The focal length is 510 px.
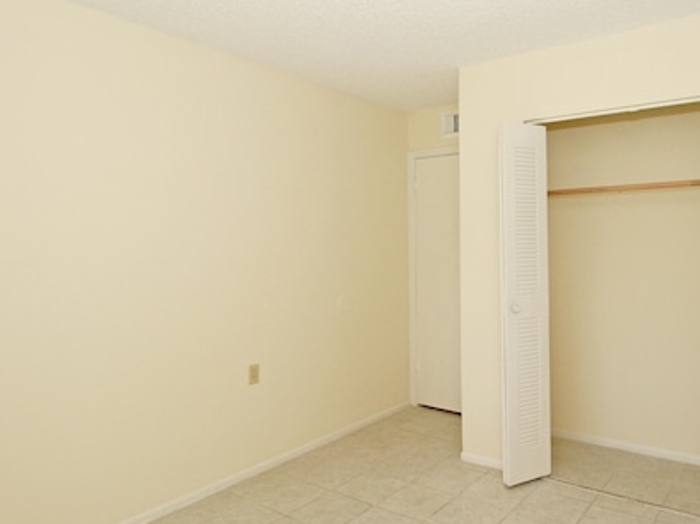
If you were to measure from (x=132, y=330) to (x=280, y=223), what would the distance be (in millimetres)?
1116

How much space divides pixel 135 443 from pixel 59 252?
3.43 feet

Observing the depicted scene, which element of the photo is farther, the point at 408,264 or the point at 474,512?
the point at 408,264

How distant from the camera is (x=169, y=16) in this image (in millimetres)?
2738

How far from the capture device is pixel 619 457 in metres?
3.15

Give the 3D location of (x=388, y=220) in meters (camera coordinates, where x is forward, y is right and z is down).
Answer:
(4.31, 0.35, -0.35)

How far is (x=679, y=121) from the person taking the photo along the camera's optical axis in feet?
9.62

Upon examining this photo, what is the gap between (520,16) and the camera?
245 cm

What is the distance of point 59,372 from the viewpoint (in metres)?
2.64

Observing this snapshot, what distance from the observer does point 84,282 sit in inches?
106

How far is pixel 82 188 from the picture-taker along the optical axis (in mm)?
2693

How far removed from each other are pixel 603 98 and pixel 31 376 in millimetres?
3130

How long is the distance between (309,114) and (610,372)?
2.78 m

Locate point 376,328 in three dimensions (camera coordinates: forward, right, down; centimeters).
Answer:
(421, 24, 54)

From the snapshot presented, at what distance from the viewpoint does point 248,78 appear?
11.0ft

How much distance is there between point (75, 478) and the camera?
8.79ft

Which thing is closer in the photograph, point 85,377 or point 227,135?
point 85,377

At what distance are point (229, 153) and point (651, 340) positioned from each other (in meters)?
2.96

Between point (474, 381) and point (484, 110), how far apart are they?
1.74m

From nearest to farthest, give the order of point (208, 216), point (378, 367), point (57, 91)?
point (57, 91), point (208, 216), point (378, 367)

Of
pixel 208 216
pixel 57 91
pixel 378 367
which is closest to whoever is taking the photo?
pixel 57 91

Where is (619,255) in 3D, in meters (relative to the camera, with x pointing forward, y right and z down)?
(3.24, 1.84, -0.04)

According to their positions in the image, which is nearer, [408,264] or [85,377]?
[85,377]
